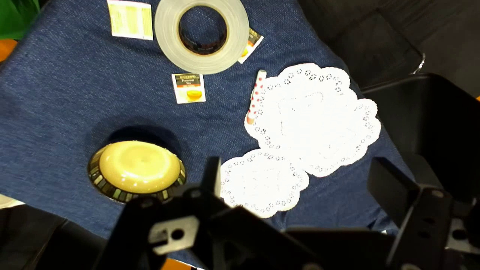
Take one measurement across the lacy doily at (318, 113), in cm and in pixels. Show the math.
Physical span: about 23.7 cm
Opposite edges: (275, 154), (350, 83)
Span in pixels = sqrt((350 - 275)^2 + (154 - 83)^2) = 103 px
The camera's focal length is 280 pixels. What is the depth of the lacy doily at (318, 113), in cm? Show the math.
Distance = focal length * physical span / span in pixels = 280 * 23.7 / 103 = 64.4 cm
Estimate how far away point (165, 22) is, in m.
0.41
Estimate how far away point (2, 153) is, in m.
0.57
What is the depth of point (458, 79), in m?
1.56
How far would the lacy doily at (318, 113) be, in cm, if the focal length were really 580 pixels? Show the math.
Distance = focal length * physical span / span in pixels = 580 * 23.7 / 103 = 133.5 cm
